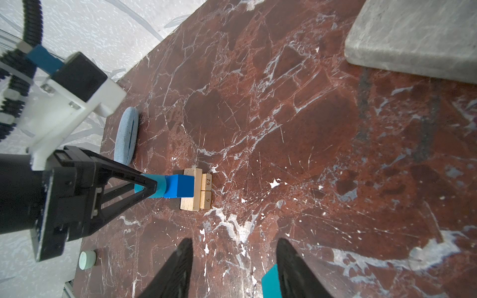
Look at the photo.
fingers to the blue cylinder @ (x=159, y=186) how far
16.5 centimeters

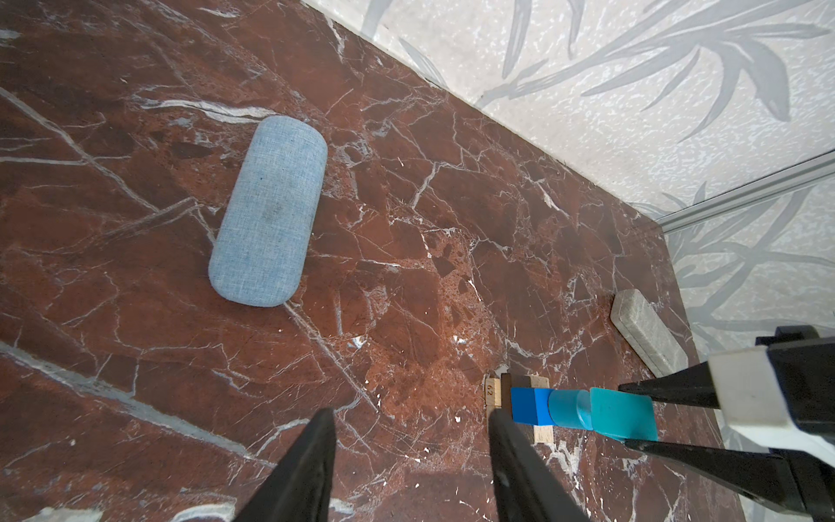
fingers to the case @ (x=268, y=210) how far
18.8 centimeters

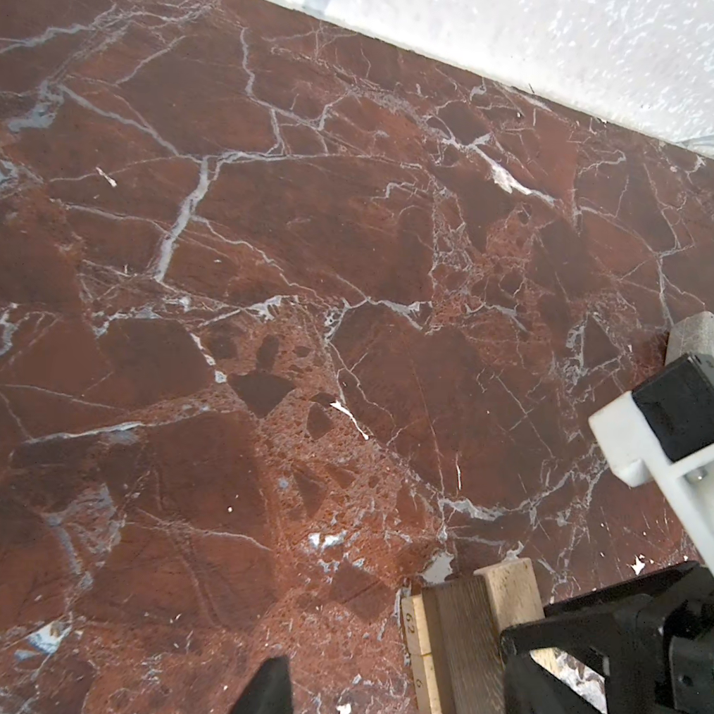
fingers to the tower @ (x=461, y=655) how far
13.9 centimeters

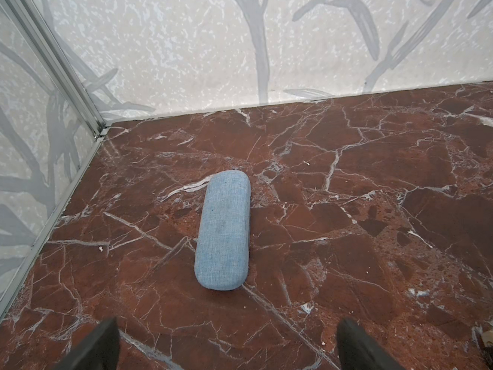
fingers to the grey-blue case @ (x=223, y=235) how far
19.9 centimeters

